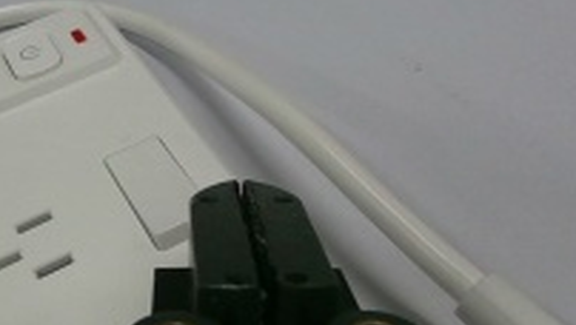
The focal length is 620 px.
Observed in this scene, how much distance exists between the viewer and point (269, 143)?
172mm

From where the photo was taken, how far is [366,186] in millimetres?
132

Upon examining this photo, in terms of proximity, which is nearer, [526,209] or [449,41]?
[526,209]

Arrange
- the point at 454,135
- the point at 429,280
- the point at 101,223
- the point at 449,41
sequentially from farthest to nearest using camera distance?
the point at 449,41 → the point at 454,135 → the point at 429,280 → the point at 101,223

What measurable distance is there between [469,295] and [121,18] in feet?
0.46

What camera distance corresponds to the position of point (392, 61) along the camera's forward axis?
194 mm

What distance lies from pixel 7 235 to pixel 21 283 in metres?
0.01

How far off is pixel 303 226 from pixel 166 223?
0.133 ft

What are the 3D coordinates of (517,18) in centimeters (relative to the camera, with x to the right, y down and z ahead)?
(7.0, -4.4, 20.9)

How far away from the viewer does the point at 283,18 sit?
0.686 feet

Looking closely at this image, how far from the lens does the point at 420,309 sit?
14.0 cm

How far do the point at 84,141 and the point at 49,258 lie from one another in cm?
3.2

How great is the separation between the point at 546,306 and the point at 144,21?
0.451 feet

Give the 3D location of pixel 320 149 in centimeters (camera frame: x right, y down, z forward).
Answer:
(0.7, -0.3, 14.0)

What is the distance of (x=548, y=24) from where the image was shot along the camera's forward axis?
207mm

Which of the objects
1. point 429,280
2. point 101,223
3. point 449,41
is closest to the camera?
point 101,223

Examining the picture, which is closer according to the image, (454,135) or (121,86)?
(121,86)

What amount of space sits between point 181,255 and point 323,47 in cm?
10.5

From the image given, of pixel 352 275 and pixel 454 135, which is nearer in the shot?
pixel 352 275

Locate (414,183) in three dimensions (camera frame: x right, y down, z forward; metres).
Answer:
(0.031, 0.006, 0.163)

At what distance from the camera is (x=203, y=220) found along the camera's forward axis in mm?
92

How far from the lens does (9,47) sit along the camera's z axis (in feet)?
0.51

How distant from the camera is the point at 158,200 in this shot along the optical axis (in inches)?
4.95
